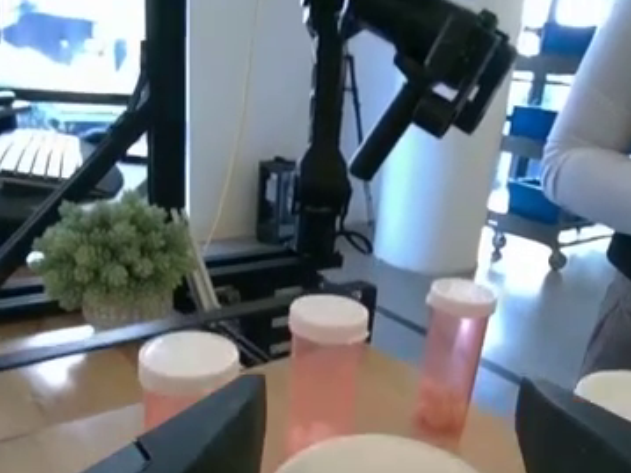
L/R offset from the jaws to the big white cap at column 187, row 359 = Left by 55 mm
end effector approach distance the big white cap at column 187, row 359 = 51 mm
